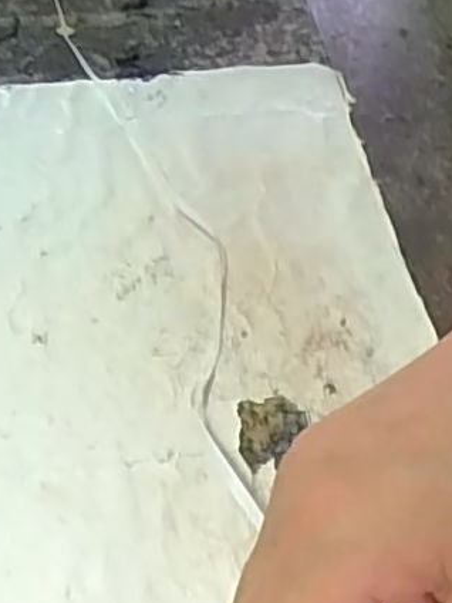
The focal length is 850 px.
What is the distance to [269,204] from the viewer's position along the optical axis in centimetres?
37.1

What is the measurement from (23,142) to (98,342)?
5.03 inches

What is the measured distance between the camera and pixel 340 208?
0.370 m

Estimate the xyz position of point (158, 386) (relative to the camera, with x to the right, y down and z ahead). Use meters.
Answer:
(-0.024, 0.030, 0.303)

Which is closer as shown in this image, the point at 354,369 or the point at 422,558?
the point at 422,558

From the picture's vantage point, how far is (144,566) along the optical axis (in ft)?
0.846

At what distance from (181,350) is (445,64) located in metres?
1.725

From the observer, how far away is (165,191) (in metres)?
0.371

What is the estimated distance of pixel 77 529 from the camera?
0.267 m

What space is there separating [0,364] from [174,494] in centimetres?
8.3

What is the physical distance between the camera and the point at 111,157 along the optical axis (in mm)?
389

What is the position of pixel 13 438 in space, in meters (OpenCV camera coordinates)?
(-0.072, 0.046, 0.289)

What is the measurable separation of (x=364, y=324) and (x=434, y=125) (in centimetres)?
145.1

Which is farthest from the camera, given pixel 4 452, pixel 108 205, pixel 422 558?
pixel 108 205

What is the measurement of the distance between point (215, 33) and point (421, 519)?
1.131ft

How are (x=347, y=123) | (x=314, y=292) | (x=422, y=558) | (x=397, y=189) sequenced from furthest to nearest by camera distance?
1. (x=397, y=189)
2. (x=347, y=123)
3. (x=314, y=292)
4. (x=422, y=558)

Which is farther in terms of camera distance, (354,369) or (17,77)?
(17,77)

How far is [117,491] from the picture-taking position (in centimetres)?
27.5

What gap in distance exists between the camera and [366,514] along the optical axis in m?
0.184

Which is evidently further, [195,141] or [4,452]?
[195,141]

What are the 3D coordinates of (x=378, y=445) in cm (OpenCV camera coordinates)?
(3.6, 3.4, 19.5)

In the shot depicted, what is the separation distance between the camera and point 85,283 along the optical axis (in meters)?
0.337
